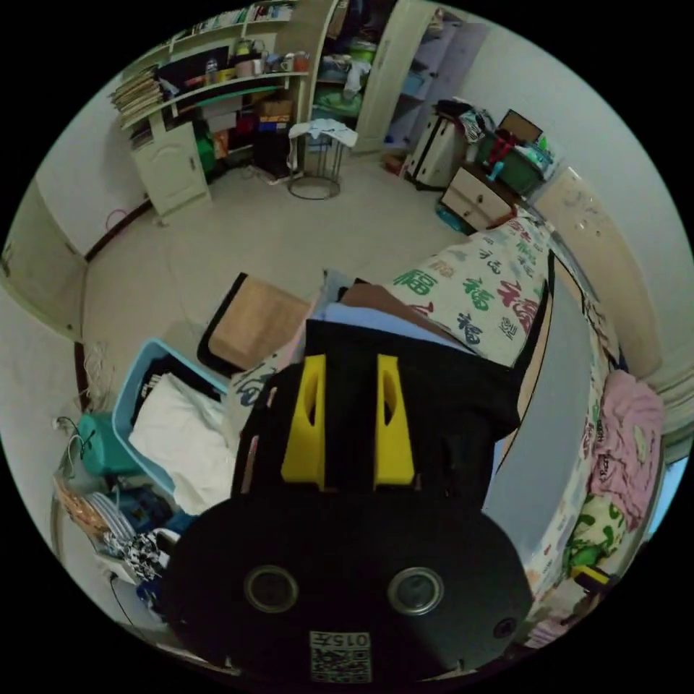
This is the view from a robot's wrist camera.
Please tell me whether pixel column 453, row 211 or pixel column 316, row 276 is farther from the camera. pixel column 453, row 211
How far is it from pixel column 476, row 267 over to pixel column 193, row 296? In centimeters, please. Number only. 165
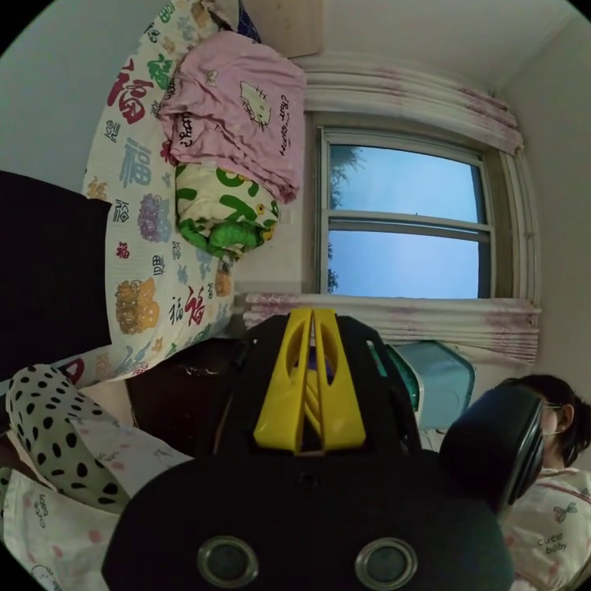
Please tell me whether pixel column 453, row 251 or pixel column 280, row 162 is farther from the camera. pixel column 453, row 251
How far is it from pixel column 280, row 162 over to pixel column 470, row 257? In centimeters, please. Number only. 203
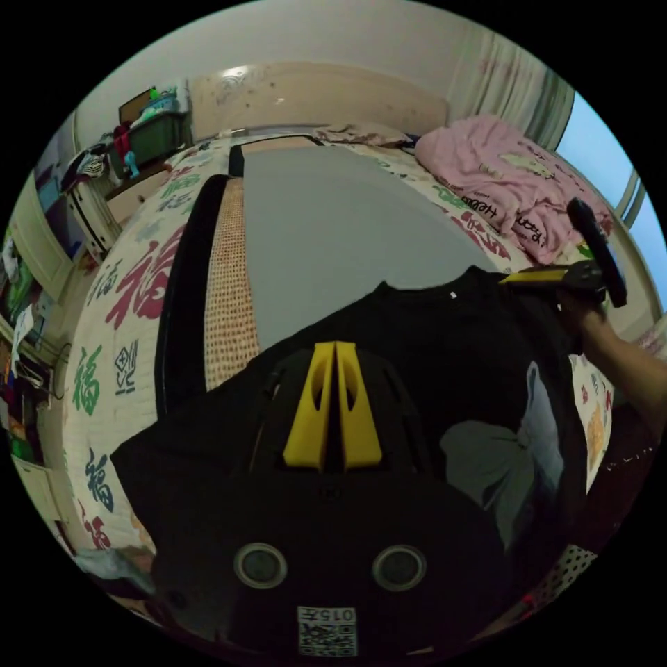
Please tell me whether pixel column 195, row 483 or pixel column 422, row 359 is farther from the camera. pixel column 422, row 359
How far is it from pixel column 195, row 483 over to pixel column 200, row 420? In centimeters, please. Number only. 6
